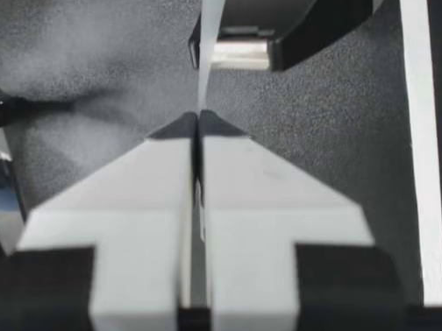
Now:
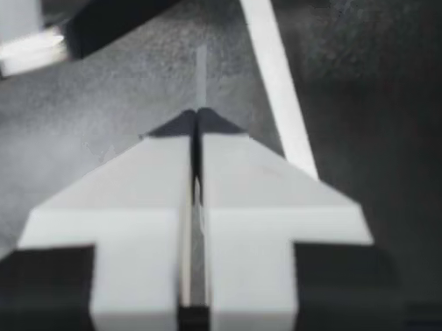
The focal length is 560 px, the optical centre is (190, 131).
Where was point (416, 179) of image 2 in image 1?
out of view
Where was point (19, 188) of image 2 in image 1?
[139, 135]
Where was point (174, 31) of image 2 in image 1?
hidden
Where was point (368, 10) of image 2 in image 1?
out of view
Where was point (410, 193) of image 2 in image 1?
out of view
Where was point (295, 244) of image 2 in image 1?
on the gripper
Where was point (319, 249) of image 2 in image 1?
on the gripper
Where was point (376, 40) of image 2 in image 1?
out of view
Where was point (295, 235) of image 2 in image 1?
on the gripper
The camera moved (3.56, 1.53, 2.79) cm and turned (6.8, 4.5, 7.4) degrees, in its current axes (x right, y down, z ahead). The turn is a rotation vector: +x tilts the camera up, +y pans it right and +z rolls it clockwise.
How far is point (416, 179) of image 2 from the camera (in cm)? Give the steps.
In image 1: out of view, so can't triangulate
Estimated depth ~ 16.3 cm
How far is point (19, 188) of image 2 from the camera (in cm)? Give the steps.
In image 1: (139, 135)
Lens distortion: small
Without the rotation = (139, 135) rotated by (-6.8, -4.5, -7.4) degrees = (99, 212)
Shift in x = 99 - 19 = 80 px
Pixels from centre = 99 - 190 = -91 px
Depth = (focal length * move right - pixels from centre * move ahead) / shift = (560 * 3.56 - (-91) * 2.79) / 80 = (1993.6 - (-253.89)) / 80 = 2247.49 / 80 = 28.1 cm
